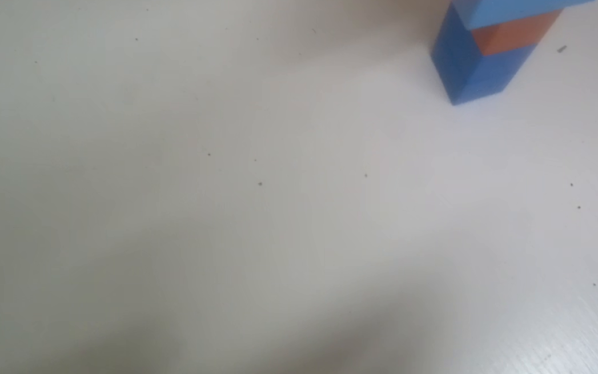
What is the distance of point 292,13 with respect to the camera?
19.7 cm

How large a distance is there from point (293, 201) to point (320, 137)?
0.030 meters

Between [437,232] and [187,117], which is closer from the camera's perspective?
[437,232]

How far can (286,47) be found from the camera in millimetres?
192

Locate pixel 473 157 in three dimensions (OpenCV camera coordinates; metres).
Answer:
(0.083, -0.013, 0.169)

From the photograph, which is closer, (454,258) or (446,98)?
(454,258)

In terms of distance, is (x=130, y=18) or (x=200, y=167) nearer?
(x=200, y=167)

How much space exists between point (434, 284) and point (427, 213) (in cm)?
2.9

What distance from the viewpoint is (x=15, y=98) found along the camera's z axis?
189 millimetres

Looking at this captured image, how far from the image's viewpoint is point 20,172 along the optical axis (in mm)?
178

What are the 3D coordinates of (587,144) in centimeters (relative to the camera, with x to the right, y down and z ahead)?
(14.8, -2.1, 16.8)

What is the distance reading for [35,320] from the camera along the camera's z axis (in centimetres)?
16.0

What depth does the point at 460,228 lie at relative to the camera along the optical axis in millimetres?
159

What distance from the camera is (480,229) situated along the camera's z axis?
0.158 meters

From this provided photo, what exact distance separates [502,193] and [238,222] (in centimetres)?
11.8

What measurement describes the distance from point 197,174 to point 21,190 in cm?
6.2

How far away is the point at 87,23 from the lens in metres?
0.199

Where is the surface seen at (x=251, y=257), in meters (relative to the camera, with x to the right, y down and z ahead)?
(-0.017, 0.026, 0.162)

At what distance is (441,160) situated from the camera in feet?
0.555

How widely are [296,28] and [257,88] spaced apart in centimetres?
3.6

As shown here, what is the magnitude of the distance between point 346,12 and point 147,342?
0.162 metres
